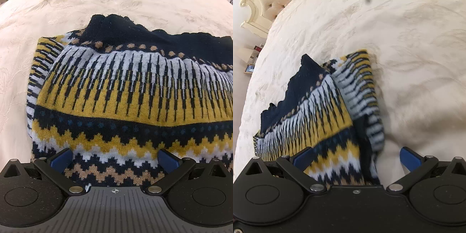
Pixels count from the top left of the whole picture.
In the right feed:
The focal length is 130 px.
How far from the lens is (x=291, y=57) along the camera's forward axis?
385 millimetres

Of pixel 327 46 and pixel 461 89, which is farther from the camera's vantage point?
pixel 327 46

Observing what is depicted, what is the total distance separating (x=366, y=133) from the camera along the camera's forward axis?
0.483 feet

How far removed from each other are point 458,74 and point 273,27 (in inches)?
58.21

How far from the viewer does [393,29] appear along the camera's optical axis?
15.9 centimetres

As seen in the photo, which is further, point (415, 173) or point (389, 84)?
point (389, 84)

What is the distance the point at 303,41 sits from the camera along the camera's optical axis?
14.38 inches

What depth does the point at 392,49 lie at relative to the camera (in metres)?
0.153

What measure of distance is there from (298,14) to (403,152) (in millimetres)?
881

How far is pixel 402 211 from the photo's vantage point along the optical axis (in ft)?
0.129

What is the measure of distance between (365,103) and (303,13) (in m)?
0.747

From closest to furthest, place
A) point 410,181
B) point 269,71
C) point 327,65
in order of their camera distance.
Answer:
1. point 410,181
2. point 327,65
3. point 269,71

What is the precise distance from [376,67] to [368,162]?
0.388 ft

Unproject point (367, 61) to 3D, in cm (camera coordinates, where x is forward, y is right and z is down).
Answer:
(16.7, 2.3, -7.4)

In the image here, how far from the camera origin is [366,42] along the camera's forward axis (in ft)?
0.614

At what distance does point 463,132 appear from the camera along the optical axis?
90 mm

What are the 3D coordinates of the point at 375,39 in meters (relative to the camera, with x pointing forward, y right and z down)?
(0.176, 0.037, -0.118)
